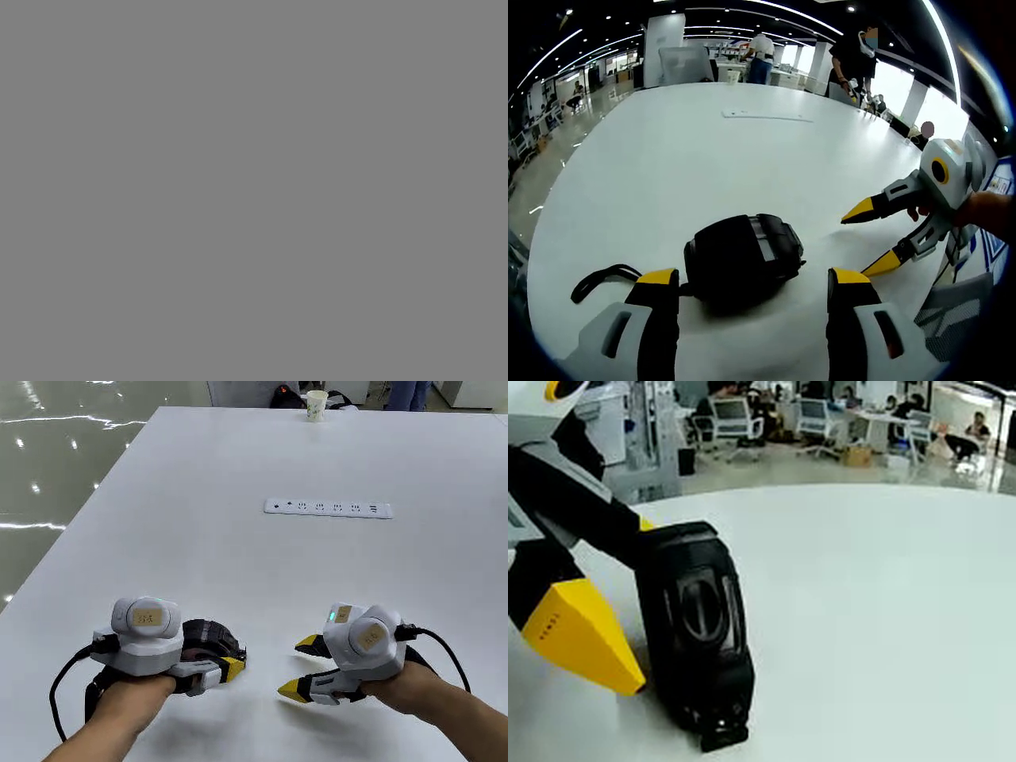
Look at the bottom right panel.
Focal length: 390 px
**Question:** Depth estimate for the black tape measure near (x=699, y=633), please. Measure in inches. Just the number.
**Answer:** 6.4

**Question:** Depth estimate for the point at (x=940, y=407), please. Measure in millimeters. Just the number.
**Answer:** 5045

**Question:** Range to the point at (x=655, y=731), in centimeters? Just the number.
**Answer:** 17.6

